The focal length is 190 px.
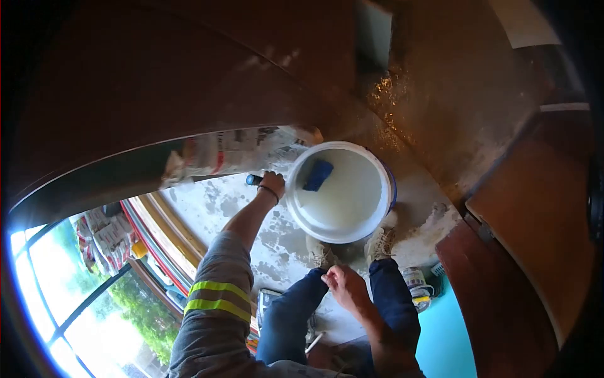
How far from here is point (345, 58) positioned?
0.340 meters

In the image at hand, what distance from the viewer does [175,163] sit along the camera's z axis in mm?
276

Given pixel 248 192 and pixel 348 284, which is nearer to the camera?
pixel 348 284

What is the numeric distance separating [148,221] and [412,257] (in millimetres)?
1757

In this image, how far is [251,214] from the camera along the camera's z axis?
42.5 centimetres

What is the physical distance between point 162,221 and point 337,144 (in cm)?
130.8

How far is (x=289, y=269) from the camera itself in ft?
3.421

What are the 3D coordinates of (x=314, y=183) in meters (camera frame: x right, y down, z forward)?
(0.025, -0.035, 0.597)

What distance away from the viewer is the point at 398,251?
847mm

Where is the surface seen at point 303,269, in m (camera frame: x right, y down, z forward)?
(-0.019, 0.407, 1.017)

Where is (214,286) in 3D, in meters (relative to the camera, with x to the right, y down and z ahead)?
(-0.133, 0.132, 0.234)

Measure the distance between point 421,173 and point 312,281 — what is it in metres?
0.613

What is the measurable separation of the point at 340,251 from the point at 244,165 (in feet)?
2.064

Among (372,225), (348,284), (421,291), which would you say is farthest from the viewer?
(421,291)

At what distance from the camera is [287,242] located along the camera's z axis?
988mm

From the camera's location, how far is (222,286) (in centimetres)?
23.8

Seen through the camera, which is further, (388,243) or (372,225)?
(388,243)

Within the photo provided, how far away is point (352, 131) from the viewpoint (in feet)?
2.363

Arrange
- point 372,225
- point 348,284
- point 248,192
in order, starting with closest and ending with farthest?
point 348,284 < point 372,225 < point 248,192

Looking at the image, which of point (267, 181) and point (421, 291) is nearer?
point (267, 181)

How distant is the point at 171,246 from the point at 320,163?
1232 millimetres

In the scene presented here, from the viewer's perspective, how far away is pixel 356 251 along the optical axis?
90.2 cm

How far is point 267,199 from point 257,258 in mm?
671
